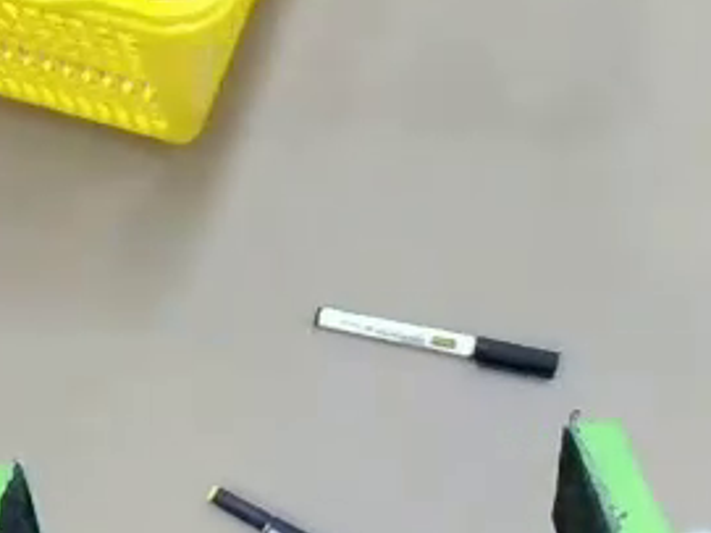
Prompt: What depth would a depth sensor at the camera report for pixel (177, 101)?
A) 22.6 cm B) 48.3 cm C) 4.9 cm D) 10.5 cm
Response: B)

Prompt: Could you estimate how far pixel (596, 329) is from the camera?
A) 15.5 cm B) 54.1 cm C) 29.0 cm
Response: B)

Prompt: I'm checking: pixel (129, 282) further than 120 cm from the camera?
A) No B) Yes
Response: A)

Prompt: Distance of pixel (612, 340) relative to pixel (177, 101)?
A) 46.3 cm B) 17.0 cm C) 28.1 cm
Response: C)

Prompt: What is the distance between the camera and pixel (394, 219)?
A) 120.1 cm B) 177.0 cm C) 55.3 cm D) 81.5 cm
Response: C)

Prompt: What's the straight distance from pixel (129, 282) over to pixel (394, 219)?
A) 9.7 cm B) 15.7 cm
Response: B)

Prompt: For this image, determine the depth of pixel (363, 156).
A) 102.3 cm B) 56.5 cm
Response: B)

